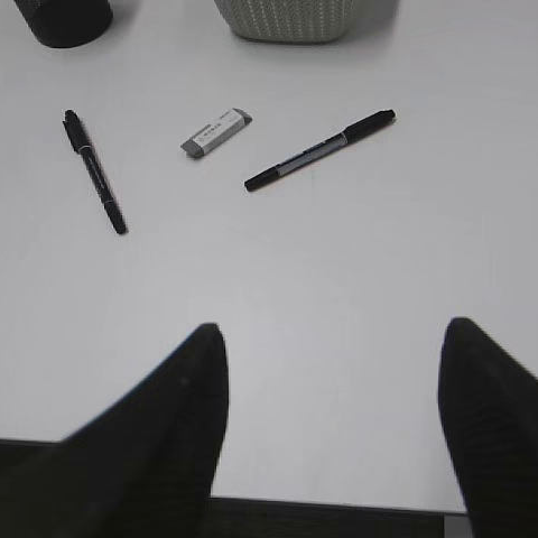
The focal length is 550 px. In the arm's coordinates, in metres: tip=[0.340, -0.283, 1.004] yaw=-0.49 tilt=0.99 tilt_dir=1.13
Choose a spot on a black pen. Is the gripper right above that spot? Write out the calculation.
Black pen: at (381, 118)
Where the gripper would land: (357, 506)
Error right in the image ≈ 0.031 m
Error up in the image ≈ 0.288 m
Image right, in the arm's axes = (cos(yaw), sin(yaw)) = (cos(-0.49), sin(-0.49)) = (0.882, -0.471)
Image up, in the arm's axes = (-sin(yaw), cos(yaw)) = (0.471, 0.882)
Move = error right × image right + error up × image up = 0.031 × (0.882, -0.471) + 0.288 × (0.471, 0.882) = (0.163, 0.239) m
New position = tip + move = (0.340, -0.283) + (0.163, 0.239) = (0.503, -0.044) m
Distance to move = √(0.163² + 0.239²) = 0.289 m
Lined up (within 0.02 m)? 0.289 ≥ 0.02, so no
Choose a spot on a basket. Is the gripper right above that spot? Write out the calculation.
Basket: at (289, 21)
Where the gripper would land: (357, 506)
Error right in the image ≈ -0.045 m
Error up in the image ≈ 0.388 m
Image right, in the arm's axes = (cos(yaw), sin(yaw)) = (cos(-0.49), sin(-0.49)) = (0.882, -0.471)
Image up, in the arm's axes = (-sin(yaw), cos(yaw)) = (0.471, 0.882)
Move = error right × image right + error up × image up = -0.045 × (0.882, -0.471) + 0.388 × (0.471, 0.882) = (0.143, 0.363) m
New position = tip + move = (0.340, -0.283) + (0.143, 0.363) = (0.483, 0.080) m
Distance to move = √(0.143² + 0.363²) = 0.390 m
Lined up (within 0.02 m)? 0.390 ≥ 0.02, so no
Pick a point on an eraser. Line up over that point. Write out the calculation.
Eraser: at (215, 133)
Where the gripper would land: (357, 506)
Error right in the image ≈ -0.104 m
Error up in the image ≈ 0.276 m
Image right, in the arm's axes = (cos(yaw), sin(yaw)) = (cos(-0.49), sin(-0.49)) = (0.882, -0.471)
Image up, in the arm's axes = (-sin(yaw), cos(yaw)) = (0.471, 0.882)
Move = error right × image right + error up × image up = -0.104 × (0.882, -0.471) + 0.276 × (0.471, 0.882) = (0.038, 0.292) m
New position = tip + move = (0.340, -0.283) + (0.038, 0.292) = (0.378, 0.009) m
Distance to move = √(0.038² + 0.292²) = 0.294 m
Lined up to begin with (within 0.02 m)? 0.294 ≥ 0.02, so no
